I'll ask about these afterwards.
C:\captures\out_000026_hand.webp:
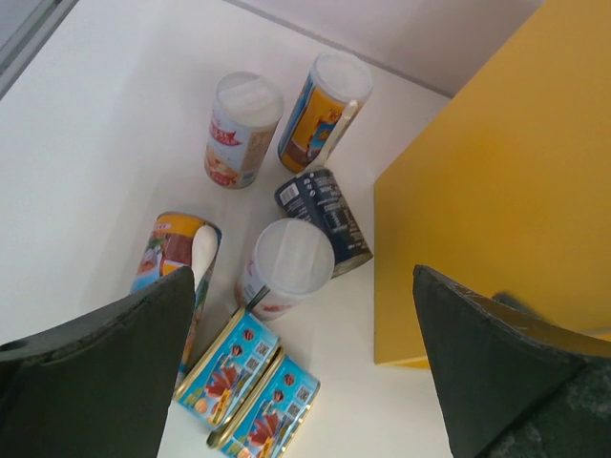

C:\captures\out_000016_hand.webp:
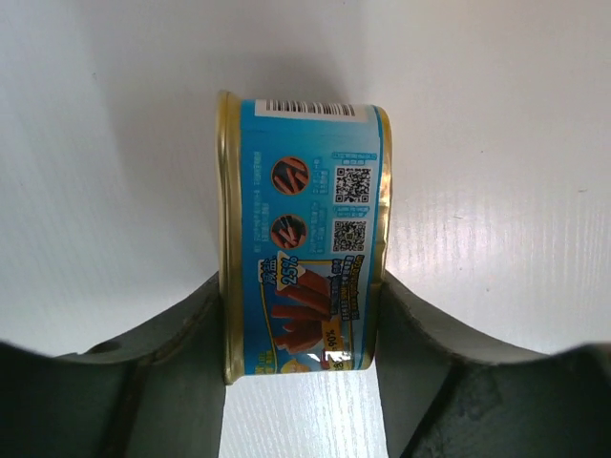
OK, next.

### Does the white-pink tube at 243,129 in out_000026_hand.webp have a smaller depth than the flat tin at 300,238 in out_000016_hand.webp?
No

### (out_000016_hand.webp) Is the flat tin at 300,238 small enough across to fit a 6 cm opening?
Yes

